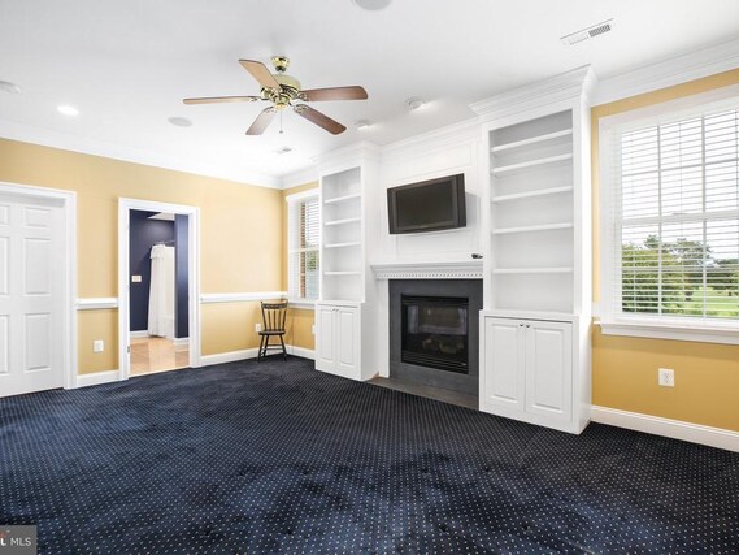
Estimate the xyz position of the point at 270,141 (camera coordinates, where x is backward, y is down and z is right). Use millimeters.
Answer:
(-4557, -1587, -1152)

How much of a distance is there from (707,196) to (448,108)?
2.17 meters

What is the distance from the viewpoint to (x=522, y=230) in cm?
346

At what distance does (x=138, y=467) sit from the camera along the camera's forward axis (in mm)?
2558

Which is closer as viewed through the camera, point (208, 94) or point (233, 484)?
point (233, 484)

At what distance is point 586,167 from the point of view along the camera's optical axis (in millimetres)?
3269

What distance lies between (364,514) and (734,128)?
355 cm

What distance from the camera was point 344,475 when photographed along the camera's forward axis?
96.9 inches

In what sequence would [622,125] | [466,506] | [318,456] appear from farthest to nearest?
1. [622,125]
2. [318,456]
3. [466,506]

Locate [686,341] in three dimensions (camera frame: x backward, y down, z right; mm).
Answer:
(-2939, 468, 2327)

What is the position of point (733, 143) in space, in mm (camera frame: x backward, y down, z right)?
(-2831, -946, 2567)

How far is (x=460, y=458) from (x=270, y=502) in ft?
4.20

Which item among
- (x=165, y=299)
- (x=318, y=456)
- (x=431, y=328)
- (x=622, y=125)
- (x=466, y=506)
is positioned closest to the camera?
(x=466, y=506)

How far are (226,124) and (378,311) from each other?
2717 millimetres

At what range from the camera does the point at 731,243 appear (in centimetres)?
283

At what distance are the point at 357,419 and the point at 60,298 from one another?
361 centimetres

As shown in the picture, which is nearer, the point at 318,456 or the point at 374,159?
the point at 318,456

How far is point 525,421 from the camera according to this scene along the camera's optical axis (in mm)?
3346

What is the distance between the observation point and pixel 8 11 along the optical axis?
90.9 inches

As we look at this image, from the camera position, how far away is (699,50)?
2.83m

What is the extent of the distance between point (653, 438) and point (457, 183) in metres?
2.72

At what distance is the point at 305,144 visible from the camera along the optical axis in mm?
4736

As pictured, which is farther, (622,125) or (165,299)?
(165,299)
